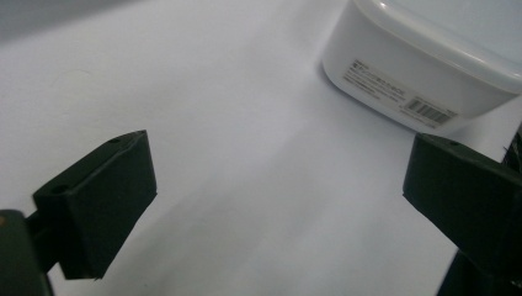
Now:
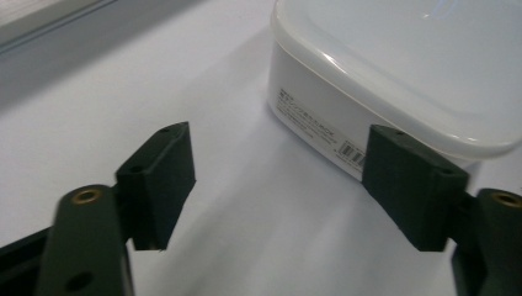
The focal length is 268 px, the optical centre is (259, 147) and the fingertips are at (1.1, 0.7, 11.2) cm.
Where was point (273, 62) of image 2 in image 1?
[342, 26]
